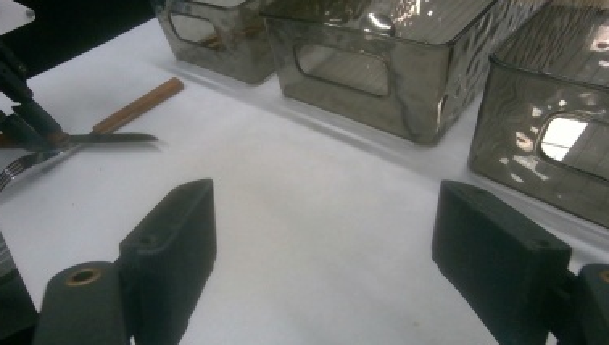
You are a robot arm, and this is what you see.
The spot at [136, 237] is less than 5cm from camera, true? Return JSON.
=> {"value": false}
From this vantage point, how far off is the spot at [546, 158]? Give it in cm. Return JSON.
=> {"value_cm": 18}
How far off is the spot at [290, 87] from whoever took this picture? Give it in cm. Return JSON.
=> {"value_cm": 31}
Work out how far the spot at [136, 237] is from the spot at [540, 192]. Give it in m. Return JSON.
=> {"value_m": 0.21}
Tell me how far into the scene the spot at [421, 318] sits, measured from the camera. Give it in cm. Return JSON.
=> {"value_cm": 17}
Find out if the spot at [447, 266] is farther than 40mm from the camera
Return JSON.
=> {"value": true}
